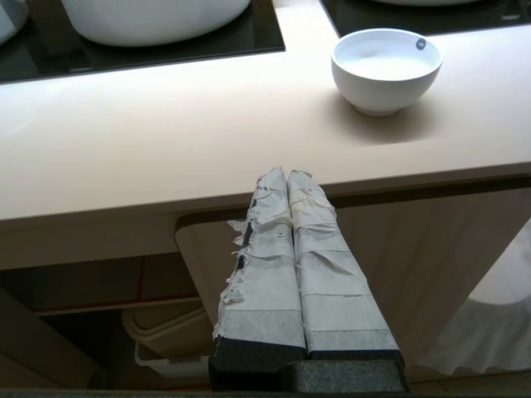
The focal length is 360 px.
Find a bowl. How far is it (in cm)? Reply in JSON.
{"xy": [387, 60], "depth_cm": 42.5}
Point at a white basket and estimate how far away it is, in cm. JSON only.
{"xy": [187, 368], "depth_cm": 91.6}
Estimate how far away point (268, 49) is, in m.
0.537
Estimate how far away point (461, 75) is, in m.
0.455
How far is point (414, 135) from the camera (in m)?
0.384
